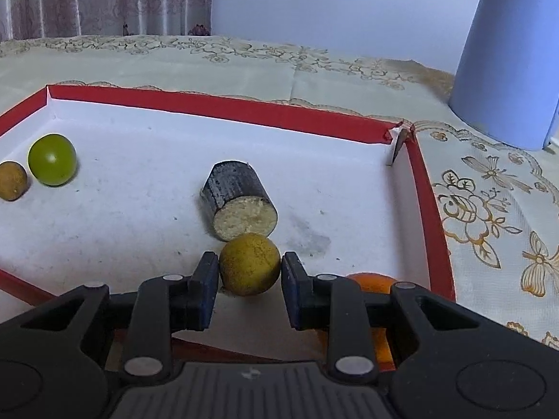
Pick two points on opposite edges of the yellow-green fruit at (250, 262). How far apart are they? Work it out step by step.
Physical size: about 2.5 cm
Endpoints: (250, 233), (250, 295)
Size in the image = 295 - 233 = 62 px
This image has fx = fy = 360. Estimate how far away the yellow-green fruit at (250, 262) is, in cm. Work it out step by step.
Depth = focal length * physical size / size in the image = 360 * 2.5 / 62 = 14.5 cm
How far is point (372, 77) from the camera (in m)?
0.461
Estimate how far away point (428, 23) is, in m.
0.859
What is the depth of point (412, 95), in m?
0.419
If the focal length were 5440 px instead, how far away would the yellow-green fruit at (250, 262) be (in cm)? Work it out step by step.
Depth = focal length * physical size / size in the image = 5440 * 2.5 / 62 = 219.4 cm
